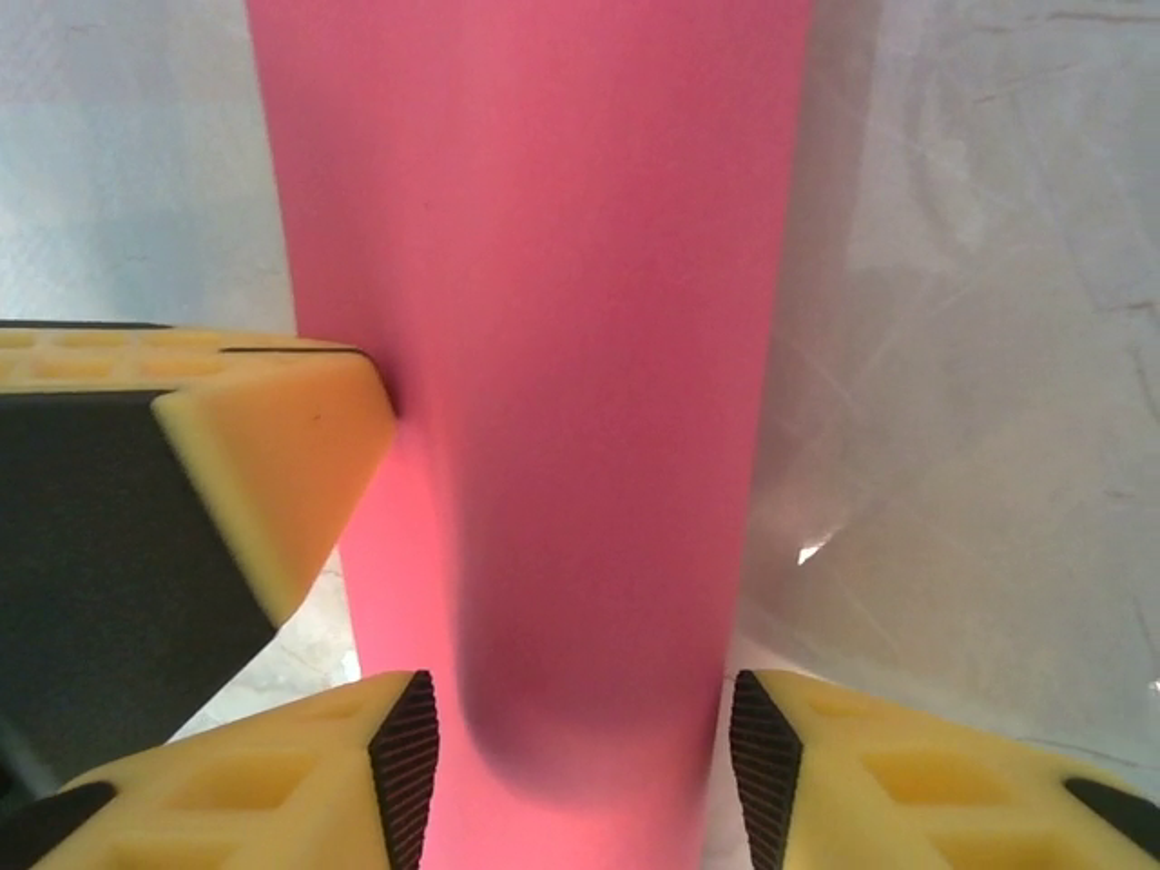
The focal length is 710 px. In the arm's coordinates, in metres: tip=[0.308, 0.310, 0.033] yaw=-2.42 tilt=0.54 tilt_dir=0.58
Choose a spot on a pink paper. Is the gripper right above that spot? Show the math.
Pink paper: at (533, 189)
Going straight down, the gripper lands at: (604, 679)
Offset right in the image ≈ -0.011 m
Offset up in the image ≈ 0.063 m
Image right, in the arm's axes = (cos(yaw), sin(yaw)) = (cos(-2.42), sin(-2.42)) = (-0.751, -0.661)
Image up, in the arm's axes = (-sin(yaw), cos(yaw)) = (0.661, -0.751)
Move = offset right × image right + offset up × image up = -0.011 × (-0.751, -0.661) + 0.063 × (0.661, -0.751) = (0.050, -0.040) m
Goal = tip + move = (0.308, 0.310) + (0.050, -0.040) = (0.358, 0.270) m
Distance to move = √(0.050² + (-0.040)²) = 0.064 m
Lined up (within 0.02 m)? 0.064 ≥ 0.02, so no
